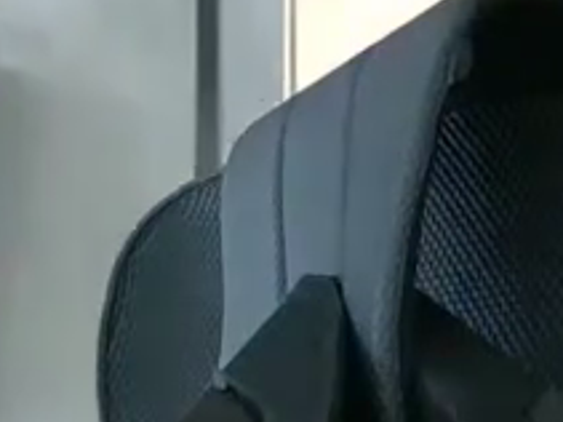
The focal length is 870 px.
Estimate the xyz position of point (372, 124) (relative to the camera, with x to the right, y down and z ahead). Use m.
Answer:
(0.011, -0.011, 0.109)

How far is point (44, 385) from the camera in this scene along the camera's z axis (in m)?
2.165

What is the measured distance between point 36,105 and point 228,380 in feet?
7.571

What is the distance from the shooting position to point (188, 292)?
16.5 cm

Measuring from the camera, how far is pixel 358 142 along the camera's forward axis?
111mm

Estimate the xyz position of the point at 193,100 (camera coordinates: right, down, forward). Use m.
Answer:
(-0.184, -0.232, 1.793)

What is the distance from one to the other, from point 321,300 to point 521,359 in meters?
0.044

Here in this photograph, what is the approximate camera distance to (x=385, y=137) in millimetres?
105

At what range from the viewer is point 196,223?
0.552 feet

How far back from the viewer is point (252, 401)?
0.072m

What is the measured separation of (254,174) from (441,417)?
2.83 inches

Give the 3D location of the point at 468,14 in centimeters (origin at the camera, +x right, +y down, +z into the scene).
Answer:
(2.3, -2.4, 10.6)

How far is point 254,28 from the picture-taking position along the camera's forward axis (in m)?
1.660

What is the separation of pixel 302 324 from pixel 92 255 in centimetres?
200.9

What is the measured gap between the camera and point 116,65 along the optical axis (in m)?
2.008

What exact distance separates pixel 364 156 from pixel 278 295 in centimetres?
2.3

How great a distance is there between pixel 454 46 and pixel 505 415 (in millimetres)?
48

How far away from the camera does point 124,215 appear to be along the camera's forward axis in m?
1.954
